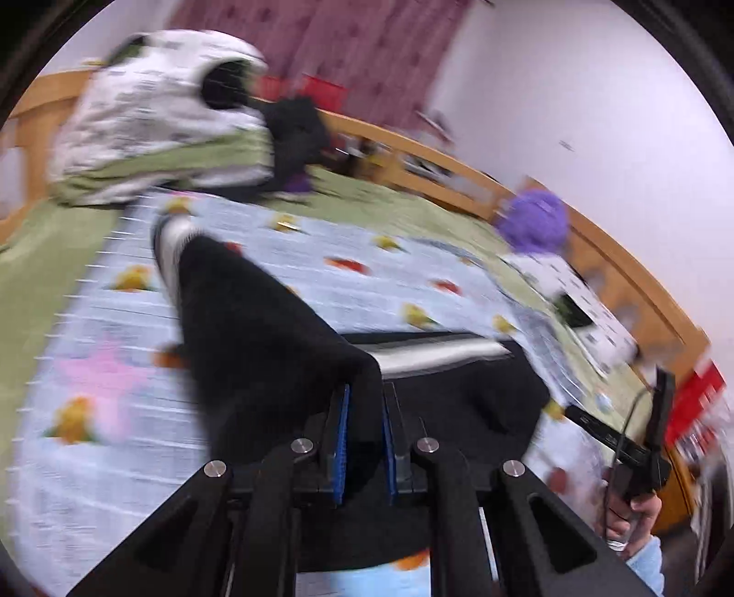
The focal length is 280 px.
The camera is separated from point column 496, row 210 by 52.6 inches.
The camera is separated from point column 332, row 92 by 64.0 inches.
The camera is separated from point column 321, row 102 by 65.1 inches.
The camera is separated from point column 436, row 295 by 22.9 inches.
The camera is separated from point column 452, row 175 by 80.1 inches.
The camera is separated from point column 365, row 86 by 68.9 inches.
